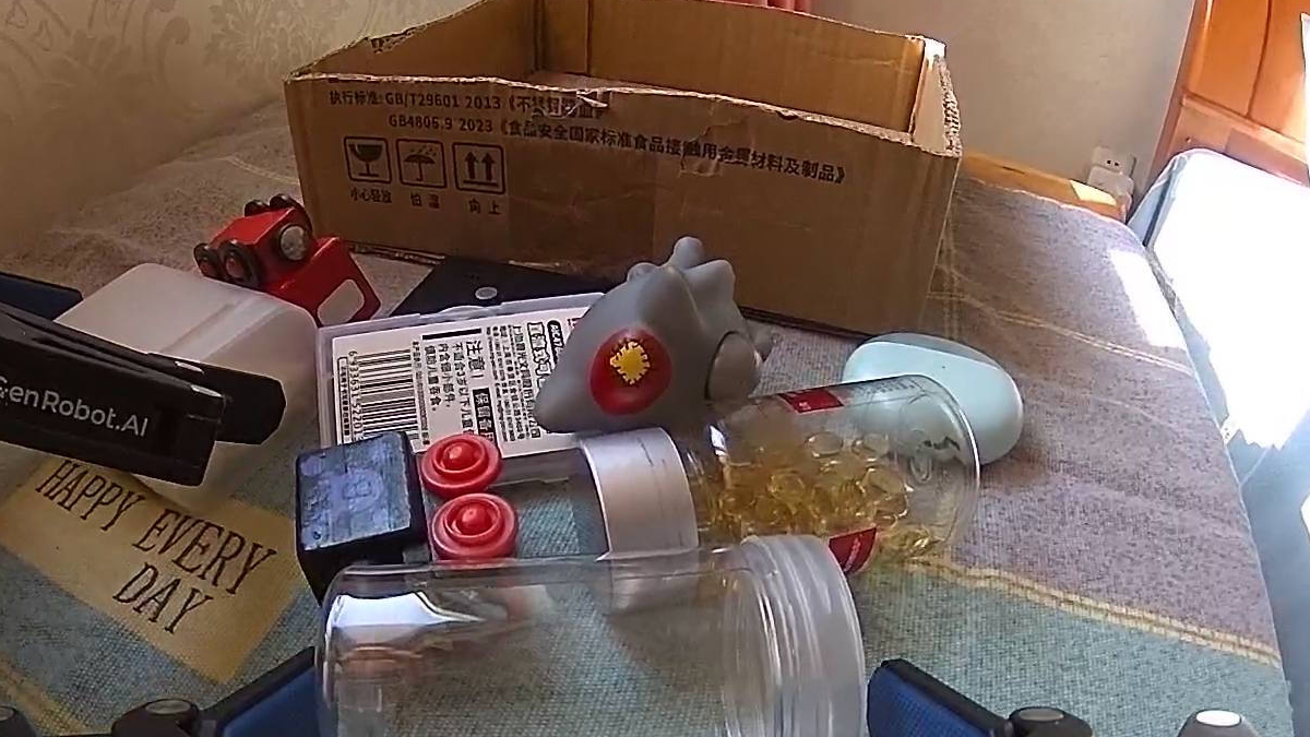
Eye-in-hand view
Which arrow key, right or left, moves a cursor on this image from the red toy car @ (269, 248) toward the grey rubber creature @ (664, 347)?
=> right
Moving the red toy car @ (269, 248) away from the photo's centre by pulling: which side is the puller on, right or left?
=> left
